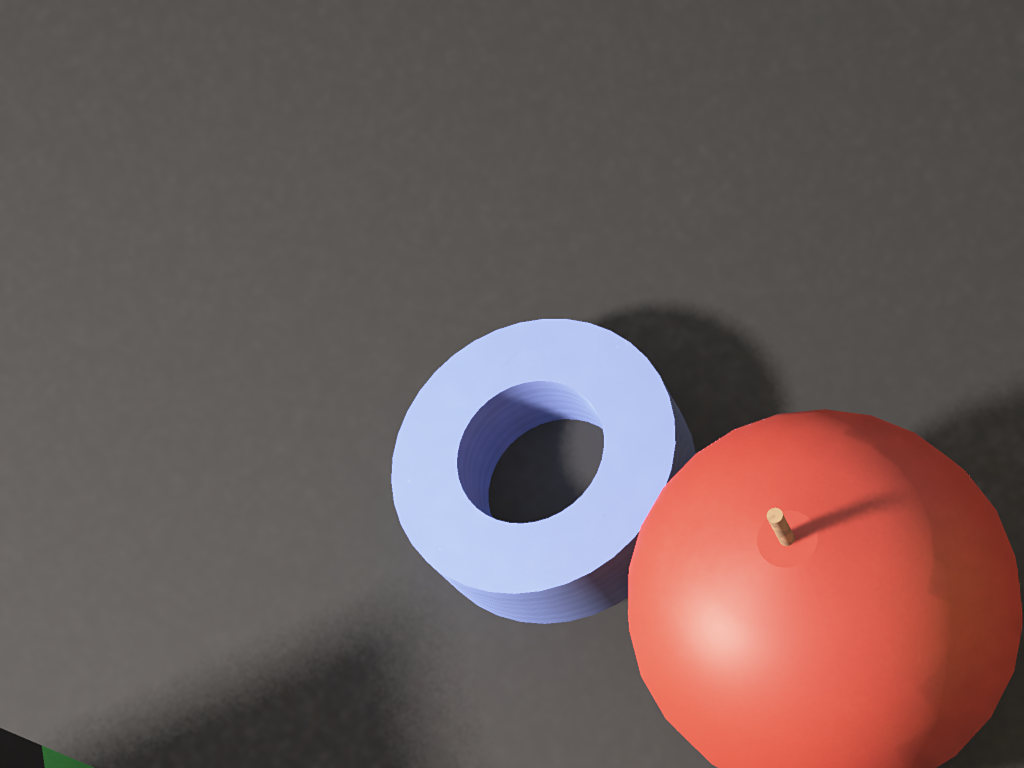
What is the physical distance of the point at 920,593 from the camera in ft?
0.805

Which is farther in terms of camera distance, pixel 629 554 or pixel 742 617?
pixel 629 554

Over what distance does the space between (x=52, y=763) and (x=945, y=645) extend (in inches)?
7.18

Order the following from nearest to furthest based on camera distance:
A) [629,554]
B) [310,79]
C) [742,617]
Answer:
[742,617] < [629,554] < [310,79]

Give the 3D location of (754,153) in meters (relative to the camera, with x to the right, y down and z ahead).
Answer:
(0.056, -0.053, 0.361)

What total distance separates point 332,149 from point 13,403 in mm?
105

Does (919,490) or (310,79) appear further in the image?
(310,79)

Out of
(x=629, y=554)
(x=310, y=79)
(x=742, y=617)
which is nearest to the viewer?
(x=742, y=617)

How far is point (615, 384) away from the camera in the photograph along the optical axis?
324 mm

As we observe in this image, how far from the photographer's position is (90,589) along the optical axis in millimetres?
370

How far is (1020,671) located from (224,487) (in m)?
0.182

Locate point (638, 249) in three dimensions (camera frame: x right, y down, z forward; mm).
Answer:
(29, -31, 360)

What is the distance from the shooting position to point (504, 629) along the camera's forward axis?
32.9cm

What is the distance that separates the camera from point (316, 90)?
1.368 feet

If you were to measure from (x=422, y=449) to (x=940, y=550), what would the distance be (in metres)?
0.121

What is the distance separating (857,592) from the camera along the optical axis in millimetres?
245

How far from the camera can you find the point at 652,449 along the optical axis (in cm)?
31.5

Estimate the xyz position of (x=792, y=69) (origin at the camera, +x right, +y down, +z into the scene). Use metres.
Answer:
(0.066, -0.073, 0.368)

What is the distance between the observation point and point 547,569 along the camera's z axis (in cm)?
31.1

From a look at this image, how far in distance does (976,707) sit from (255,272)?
21.4 centimetres

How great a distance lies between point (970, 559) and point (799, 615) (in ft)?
0.097

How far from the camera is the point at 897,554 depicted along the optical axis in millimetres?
247
